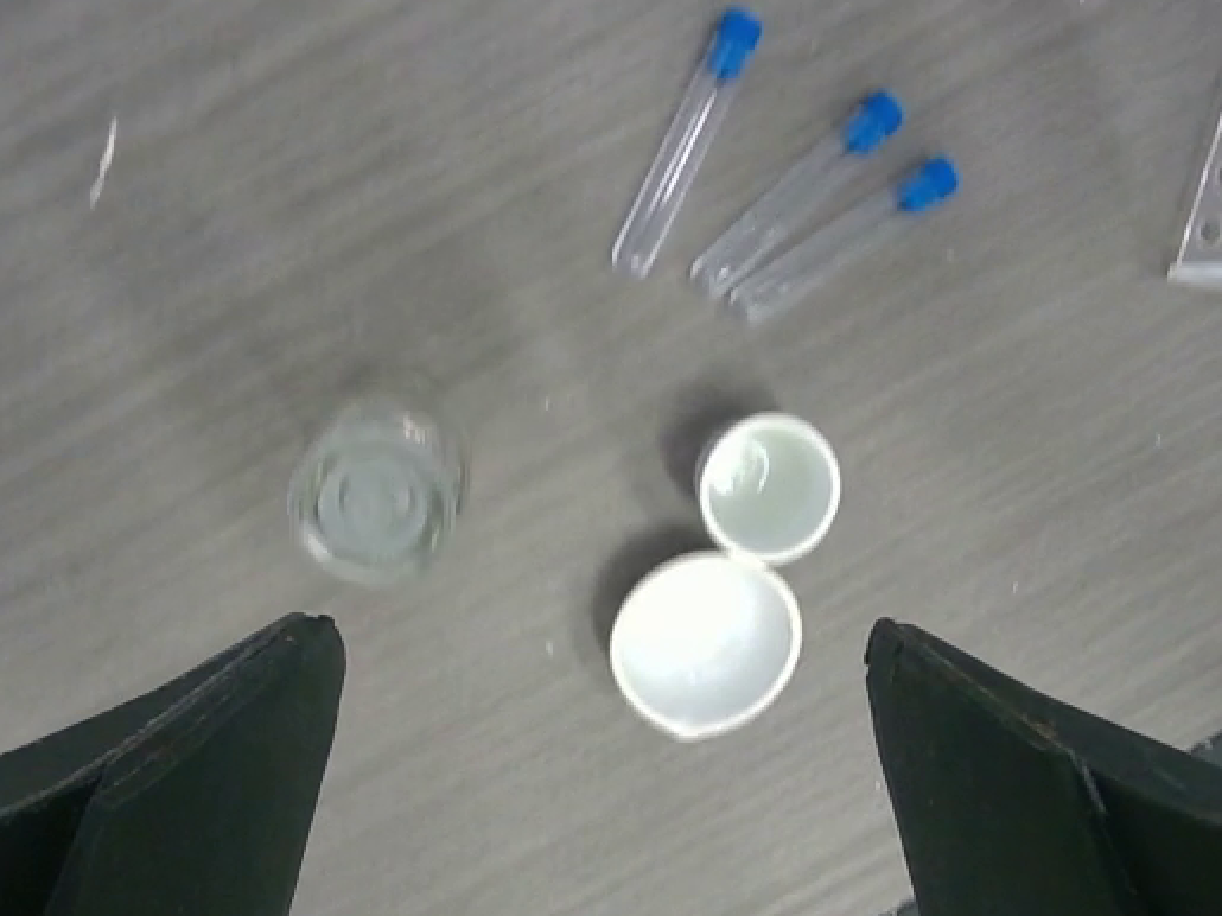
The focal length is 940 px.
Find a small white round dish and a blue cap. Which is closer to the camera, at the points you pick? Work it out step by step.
Small white round dish: pixel (708, 627), depth: about 32.2 cm
Blue cap: pixel (741, 29), depth: about 27.7 cm
Depths: 27.7 < 32.2
Answer: blue cap
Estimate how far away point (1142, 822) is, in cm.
7.4
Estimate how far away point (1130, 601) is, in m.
0.362
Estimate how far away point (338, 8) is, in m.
0.267
